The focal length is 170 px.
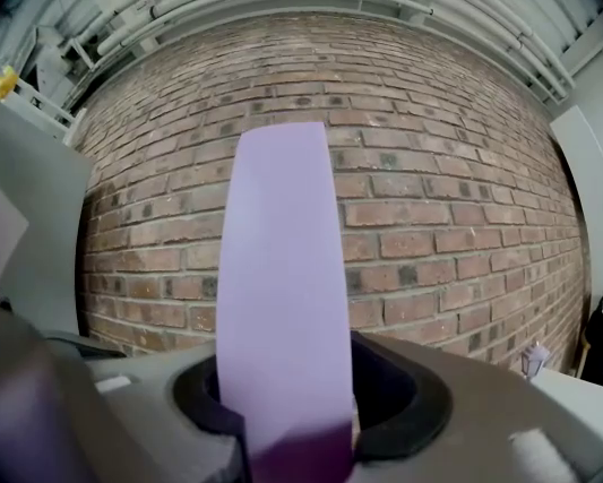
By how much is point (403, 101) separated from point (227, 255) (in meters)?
0.576

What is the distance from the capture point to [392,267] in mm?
286

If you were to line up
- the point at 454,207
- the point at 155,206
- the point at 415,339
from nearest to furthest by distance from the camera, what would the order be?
1. the point at 415,339
2. the point at 454,207
3. the point at 155,206

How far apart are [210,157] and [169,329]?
0.383m

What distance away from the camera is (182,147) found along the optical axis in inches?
13.73

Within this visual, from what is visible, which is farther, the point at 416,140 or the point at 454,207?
the point at 416,140

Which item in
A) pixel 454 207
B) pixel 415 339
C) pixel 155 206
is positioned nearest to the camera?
pixel 415 339

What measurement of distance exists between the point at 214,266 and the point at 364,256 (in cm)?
27.6

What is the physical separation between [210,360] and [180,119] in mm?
590

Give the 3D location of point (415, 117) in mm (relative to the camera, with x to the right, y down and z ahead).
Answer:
(299, -332, 342)

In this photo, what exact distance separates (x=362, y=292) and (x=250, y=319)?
254 millimetres

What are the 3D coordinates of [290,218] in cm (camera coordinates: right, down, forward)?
(-0.6, -1.1, 8.3)

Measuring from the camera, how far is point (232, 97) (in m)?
0.369

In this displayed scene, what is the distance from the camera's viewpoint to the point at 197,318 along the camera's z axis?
0.284 meters

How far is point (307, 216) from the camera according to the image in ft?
0.272

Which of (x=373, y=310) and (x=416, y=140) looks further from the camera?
(x=416, y=140)

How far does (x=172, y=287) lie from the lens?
11.61 inches

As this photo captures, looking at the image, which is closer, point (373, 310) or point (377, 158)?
point (373, 310)

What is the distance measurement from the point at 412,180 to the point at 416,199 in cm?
4.4

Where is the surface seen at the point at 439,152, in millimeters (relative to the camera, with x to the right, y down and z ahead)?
(337, -223, 323)

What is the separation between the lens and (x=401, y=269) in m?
0.284

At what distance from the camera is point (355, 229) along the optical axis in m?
0.299

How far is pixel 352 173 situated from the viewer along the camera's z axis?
12.48 inches
